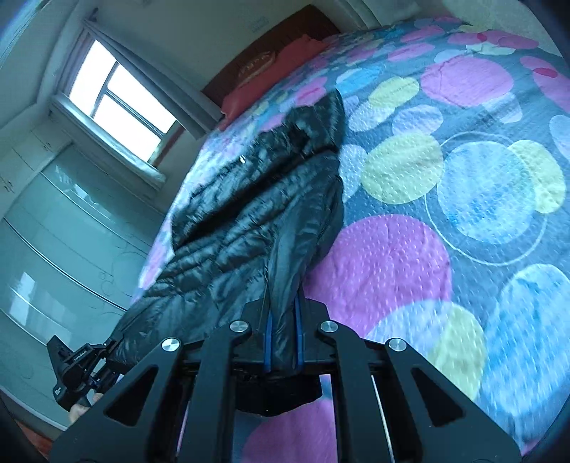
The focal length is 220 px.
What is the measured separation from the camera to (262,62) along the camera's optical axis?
1159mm

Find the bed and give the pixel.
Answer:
[481,221]

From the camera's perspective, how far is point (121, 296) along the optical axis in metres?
1.617

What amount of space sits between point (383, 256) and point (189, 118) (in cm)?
200.1

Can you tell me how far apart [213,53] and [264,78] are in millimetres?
720

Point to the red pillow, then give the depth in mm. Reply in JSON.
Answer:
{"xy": [285, 61], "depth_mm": 1120}

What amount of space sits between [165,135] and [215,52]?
105.1 cm

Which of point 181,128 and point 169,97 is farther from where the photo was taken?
point 181,128

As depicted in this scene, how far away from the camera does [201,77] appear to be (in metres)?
1.485

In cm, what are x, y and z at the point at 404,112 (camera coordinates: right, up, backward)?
(16.7, 16.6, -24.1)

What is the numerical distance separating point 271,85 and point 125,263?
2.099 metres

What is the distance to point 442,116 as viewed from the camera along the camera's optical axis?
7.50 inches

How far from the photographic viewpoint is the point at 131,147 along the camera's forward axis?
76.80 inches

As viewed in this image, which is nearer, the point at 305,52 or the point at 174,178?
the point at 305,52

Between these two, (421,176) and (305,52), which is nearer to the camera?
(421,176)

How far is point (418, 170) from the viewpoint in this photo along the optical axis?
0.192 meters

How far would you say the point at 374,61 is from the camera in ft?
1.325

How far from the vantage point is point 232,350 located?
65mm

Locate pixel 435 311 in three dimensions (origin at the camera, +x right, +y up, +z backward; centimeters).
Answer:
(10.7, -5.8, -12.2)
